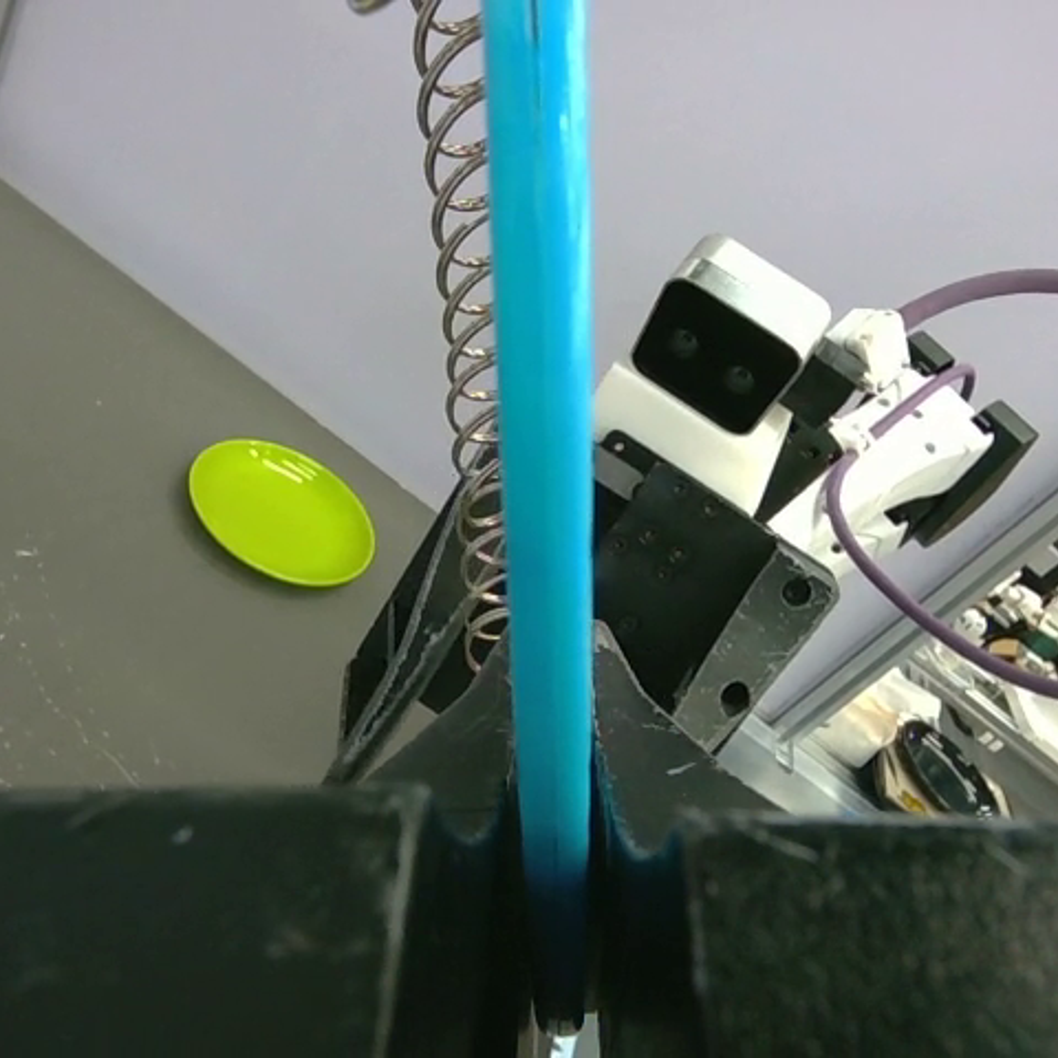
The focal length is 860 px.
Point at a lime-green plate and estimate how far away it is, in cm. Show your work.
Location: (281, 512)
Endpoints: (190, 467), (372, 558)
Span in pixels = √((372 − 190)² + (558 − 467)²) = 203 px
Real span ≈ 15.2 cm
Distance from the camera = focal length × real span / span in pixels = 860 × 15.2 / 203 = 64.4 cm
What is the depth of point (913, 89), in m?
0.64
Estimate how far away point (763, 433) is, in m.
0.25
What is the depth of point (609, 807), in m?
0.07
